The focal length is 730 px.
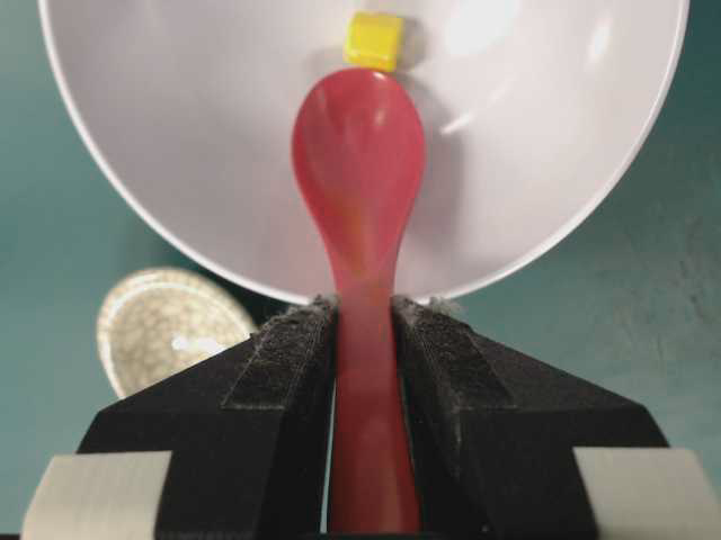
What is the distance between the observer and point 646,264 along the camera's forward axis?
255mm

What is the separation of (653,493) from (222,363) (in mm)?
60

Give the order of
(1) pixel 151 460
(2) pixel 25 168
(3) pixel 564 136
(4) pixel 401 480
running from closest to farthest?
(1) pixel 151 460 → (4) pixel 401 480 → (3) pixel 564 136 → (2) pixel 25 168

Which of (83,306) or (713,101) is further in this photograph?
(83,306)

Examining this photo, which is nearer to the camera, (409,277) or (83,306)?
(409,277)

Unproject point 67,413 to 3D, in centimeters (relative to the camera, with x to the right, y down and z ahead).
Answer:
(-13.9, 6.4, 35.1)

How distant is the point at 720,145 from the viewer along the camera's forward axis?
23.3 centimetres

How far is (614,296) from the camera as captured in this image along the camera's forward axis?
26.1 cm

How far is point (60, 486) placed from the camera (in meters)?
0.075

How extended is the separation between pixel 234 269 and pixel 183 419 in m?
0.122

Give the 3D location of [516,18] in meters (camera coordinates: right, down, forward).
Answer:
(0.047, -0.078, 0.216)

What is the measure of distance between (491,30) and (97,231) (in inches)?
6.91

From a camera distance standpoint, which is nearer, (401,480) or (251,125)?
(401,480)

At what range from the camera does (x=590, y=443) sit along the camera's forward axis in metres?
0.081

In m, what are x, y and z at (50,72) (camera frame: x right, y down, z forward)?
(-0.114, -0.078, 0.273)

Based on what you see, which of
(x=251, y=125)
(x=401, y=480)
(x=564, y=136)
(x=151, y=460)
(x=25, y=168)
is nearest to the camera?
(x=151, y=460)

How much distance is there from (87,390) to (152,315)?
133 millimetres

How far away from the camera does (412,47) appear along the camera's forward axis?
0.235 metres

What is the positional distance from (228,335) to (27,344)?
158 millimetres

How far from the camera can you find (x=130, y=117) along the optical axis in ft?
0.694

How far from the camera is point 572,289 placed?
26.4 centimetres

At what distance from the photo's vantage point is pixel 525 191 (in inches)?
7.91
